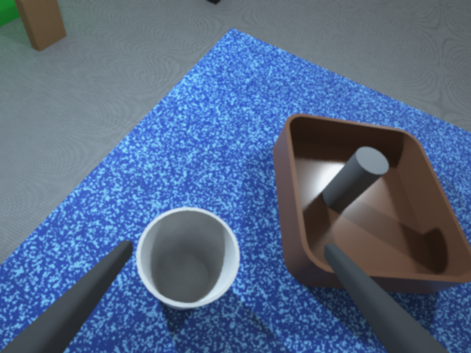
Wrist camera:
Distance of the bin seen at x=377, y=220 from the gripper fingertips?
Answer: 0.295 metres
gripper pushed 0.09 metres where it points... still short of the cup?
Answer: yes
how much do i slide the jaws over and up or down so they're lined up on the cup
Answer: 0.042 metres left, 0.074 metres down
